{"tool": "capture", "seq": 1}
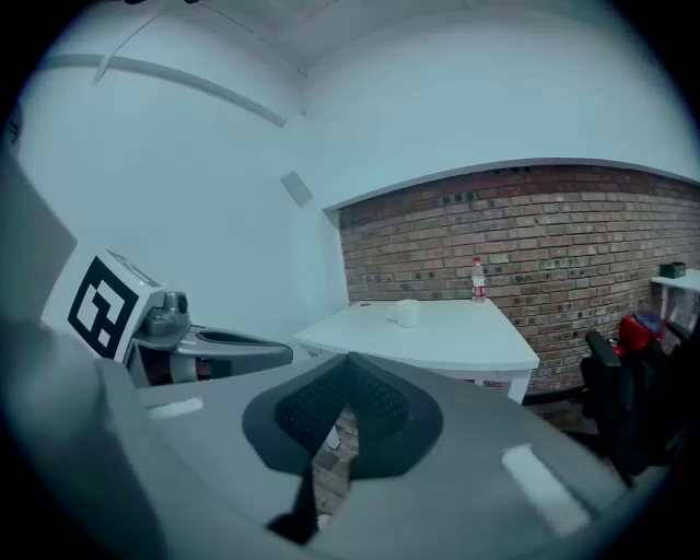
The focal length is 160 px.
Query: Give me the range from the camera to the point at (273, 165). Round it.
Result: Depth: 36 inches.
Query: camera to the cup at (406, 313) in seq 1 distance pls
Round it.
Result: Close to 23 inches.
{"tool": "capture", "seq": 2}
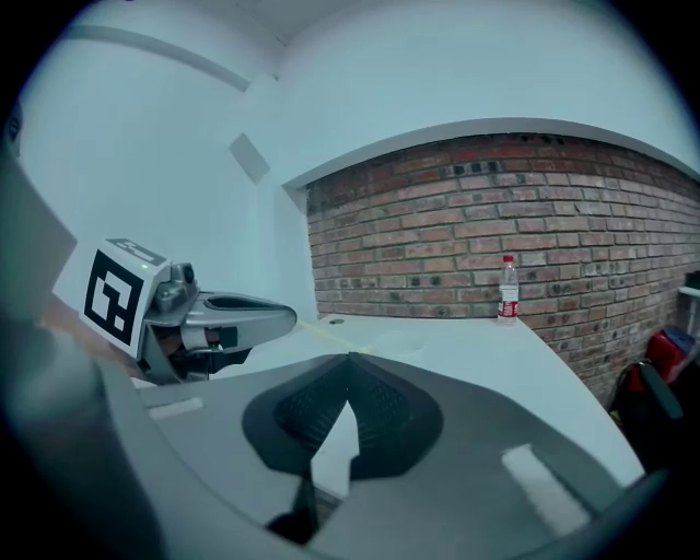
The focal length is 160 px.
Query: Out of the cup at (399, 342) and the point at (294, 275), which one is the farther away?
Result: The point at (294, 275) is more distant.
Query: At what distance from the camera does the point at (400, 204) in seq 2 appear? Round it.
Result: It's about 24 inches away.
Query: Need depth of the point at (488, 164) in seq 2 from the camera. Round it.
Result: Looks like 17 inches.
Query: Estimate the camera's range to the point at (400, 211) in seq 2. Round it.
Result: Somewhere near 24 inches.
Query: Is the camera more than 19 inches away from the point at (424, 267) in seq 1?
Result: yes
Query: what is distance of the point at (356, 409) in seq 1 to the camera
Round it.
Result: 4 inches.
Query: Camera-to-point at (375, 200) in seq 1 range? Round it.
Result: Looks like 40 inches.
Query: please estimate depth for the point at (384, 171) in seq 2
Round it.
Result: It's about 24 inches away.
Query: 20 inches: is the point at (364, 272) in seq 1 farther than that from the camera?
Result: yes
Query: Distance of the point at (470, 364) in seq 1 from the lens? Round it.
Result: 12 inches.
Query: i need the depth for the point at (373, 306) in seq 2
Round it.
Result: It's roughly 28 inches from the lens.
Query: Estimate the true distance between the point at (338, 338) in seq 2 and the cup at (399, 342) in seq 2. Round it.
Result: I'd say 11 inches.
